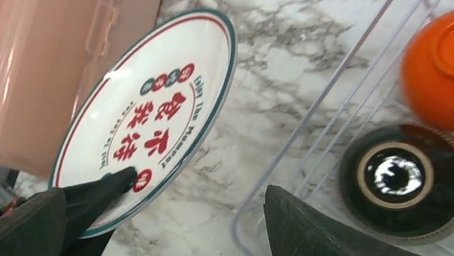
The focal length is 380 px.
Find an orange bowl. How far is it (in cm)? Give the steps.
Position in the image: (442, 66)
Endpoints: (442, 15), (442, 128)
Apparent span = 128 − 15 = 113 px
Real span ≈ 9.5 cm
Distance from the camera = focal length × real span ÷ apparent span = 380 × 9.5 ÷ 113 = 31.9 cm
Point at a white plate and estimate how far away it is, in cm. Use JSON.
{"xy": [151, 110], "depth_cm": 29.2}
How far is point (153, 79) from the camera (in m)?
0.312
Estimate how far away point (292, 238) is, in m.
0.111
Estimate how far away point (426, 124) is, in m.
0.337
